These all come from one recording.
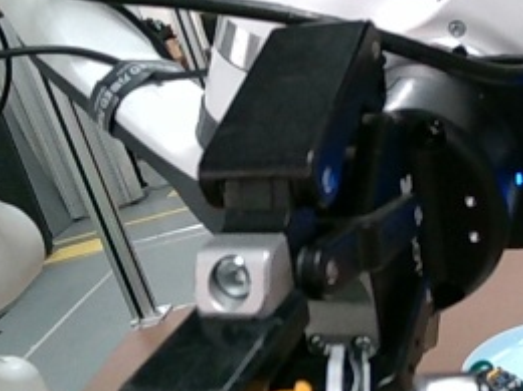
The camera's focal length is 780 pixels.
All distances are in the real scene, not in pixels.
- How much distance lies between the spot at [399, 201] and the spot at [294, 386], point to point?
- ~7.4 centimeters
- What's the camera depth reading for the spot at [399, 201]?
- ~22.0 centimeters
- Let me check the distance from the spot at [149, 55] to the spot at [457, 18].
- ~20.0 centimeters
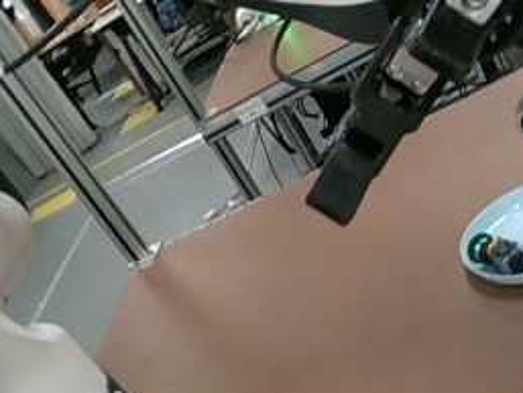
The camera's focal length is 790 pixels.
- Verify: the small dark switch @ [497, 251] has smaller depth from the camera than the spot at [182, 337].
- Yep
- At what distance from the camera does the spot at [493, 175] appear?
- ~111.1 centimeters
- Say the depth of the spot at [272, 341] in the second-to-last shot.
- ~16.3 centimeters
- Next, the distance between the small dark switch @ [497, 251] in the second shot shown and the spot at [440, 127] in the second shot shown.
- ~45.2 centimeters
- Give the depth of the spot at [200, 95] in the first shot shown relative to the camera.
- ~40.0 centimeters
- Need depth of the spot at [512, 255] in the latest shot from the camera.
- ~89.2 centimeters
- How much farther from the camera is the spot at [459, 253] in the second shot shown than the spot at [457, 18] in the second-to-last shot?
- 72.2 centimeters
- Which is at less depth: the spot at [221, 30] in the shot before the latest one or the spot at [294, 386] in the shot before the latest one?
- The spot at [294, 386] in the shot before the latest one
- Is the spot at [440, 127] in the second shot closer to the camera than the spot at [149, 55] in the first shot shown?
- Nope
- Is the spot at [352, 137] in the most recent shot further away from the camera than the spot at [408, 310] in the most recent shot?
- Nope
